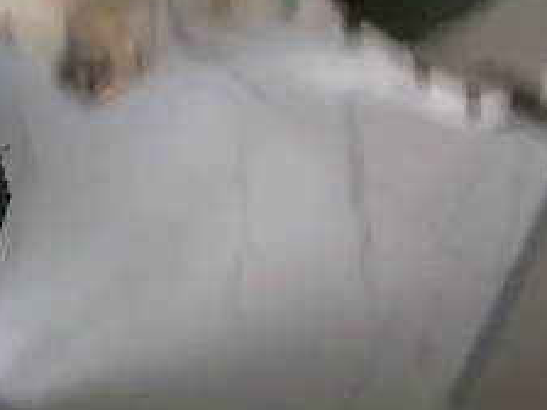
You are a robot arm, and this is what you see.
Prompt: Give an estimate of the distance between the point at (416, 403) and the point at (79, 335). Use centimeters.
Response: 45.7 cm

Prompt: Would you say the point at (252, 137) or the point at (328, 394) is farther from the camera?
Response: The point at (328, 394)

Prompt: How far away from the viewer does the point at (79, 335) sit, in centimeters?
Response: 73.9 cm

Prompt: What distance is the point at (448, 316) from the camera at, in centimeters?
Response: 99.4 cm

Prompt: Distance of the point at (328, 394) relative to the point at (448, 316), in centimeters?
Response: 18.9 cm

Prompt: quick q: the point at (416, 403) farther from cam than the point at (106, 350)?
Response: Yes

Prompt: Report the point-to-point distance between the point at (343, 230) and the point at (106, 350). Use centimeters.
Response: 29.0 cm

Prompt: camera to the point at (343, 230) distance pls
Use centimeters.
Response: 88.2 cm

